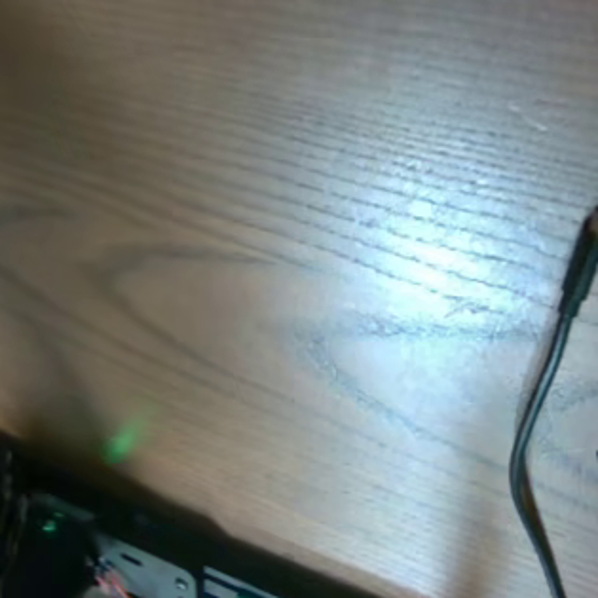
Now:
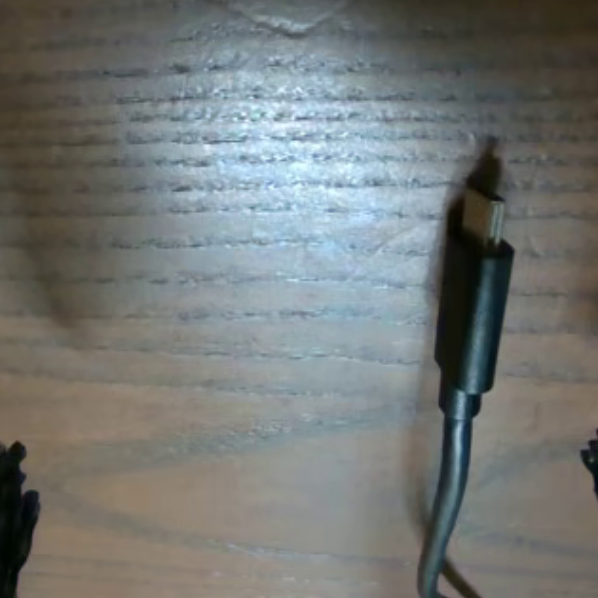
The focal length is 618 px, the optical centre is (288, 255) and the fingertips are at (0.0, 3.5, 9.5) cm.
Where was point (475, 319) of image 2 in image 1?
[584, 269]
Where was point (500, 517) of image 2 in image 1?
[571, 441]
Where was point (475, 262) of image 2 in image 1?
[590, 241]
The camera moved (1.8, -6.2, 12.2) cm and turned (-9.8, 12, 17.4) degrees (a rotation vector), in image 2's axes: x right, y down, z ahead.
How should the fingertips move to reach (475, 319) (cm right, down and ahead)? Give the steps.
In image 1: (584, 269)
Lens distortion: small
With the camera's turn undone = (584, 269) rotated by (9.8, -12, -17.4) degrees = (419, 100)
Disparity in y = 100 − 319 = -219 px
Pixels from centre = 100 − 255 = -155 px
Depth = (focal length × move down − pixels from centre × move ahead) / disparity = (618 × (-6.2) − (-155) × 12.2) / (-219) = (-3831.6 − (-1891)) / (-219) = -1940.6 / (-219) = 8.9 cm
Right of the camera = (x − centre x) × depth / focal length = (475 − 288) × 8.9 / 618 = 2.7 cm
Down from the camera = (y − centre y) × depth / focal length = (319 − 255) × 8.9 / 618 = 0.9 cm
Offset = (right, down, depth) − fingertips = (2.7, 0.9, 8.9) − (0.0, 3.5, 9.5) = (2.7, -2.6, -0.6) cm
Would closing now pinch that exact spot? no
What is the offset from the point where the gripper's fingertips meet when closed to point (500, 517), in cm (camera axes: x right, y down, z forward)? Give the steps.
In image 1: (571, 441)
Lens distortion: small
With the camera's turn undone = (571, 441) rotated by (9.8, -12, -17.4) degrees = (445, 258)
Disparity in y = 258 − 517 = -259 px
Pixels from centre = 258 − 255 = 3 px
Depth = (focal length × move down − pixels from centre × move ahead) / disparity = (618 × (-6.2) − 3 × 12.2) / (-259) = (-3831.6 − 36.6) / (-259) = -3868.2 / (-259) = 14.9 cm
Right of the camera = (x − centre x) × depth / focal length = (500 − 288) × 14.9 / 618 = 5.1 cm
Down from the camera = (y − centre y) × depth / focal length = (517 − 255) × 14.9 / 618 = 6.3 cm
Offset = (right, down, depth) − fingertips = (5.1, 6.3, 14.9) − (0.0, 3.5, 9.5) = (5.1, 2.8, 5.4) cm
Would closing now pinch that exact spot? no
